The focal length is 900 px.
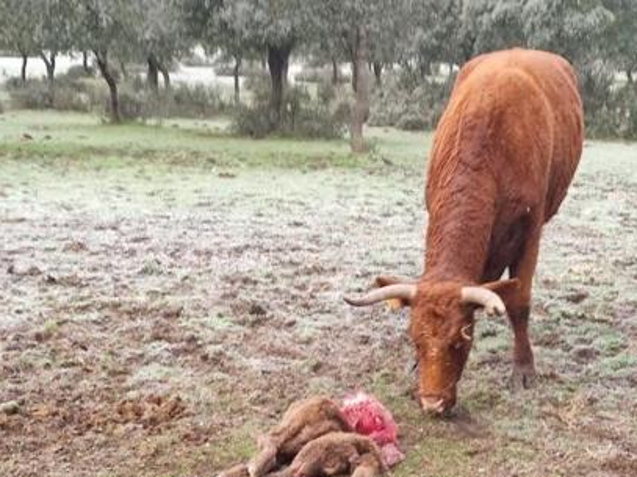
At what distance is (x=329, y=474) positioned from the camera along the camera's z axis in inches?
153

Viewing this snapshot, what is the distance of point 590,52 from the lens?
24.1 meters

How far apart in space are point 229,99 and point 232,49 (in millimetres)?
10160

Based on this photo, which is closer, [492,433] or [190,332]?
[492,433]

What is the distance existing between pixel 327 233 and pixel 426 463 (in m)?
5.61

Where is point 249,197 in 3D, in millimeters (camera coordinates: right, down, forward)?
(-921, -546, 12106)

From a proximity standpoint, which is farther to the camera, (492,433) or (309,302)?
(309,302)

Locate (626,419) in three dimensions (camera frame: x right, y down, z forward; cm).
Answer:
(159, 94, 458)

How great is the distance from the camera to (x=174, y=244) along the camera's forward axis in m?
8.84

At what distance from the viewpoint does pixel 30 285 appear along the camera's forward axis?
281 inches

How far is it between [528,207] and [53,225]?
20.3 feet

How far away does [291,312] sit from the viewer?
259 inches

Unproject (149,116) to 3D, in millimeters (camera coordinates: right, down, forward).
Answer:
(-5148, -3725, 27633)

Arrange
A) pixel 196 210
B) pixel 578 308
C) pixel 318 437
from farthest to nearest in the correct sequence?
pixel 196 210 → pixel 578 308 → pixel 318 437

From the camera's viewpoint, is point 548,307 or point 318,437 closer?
point 318,437

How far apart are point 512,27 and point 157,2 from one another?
33.5 ft

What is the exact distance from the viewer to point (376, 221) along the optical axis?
34.3 ft

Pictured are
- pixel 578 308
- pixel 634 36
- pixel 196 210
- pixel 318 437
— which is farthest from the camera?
pixel 634 36

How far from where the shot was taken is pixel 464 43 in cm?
2660

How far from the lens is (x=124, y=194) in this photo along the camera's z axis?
39.9ft

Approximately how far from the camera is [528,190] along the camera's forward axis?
485 cm

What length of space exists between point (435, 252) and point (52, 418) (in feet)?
6.95

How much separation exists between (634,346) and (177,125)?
20.9 metres
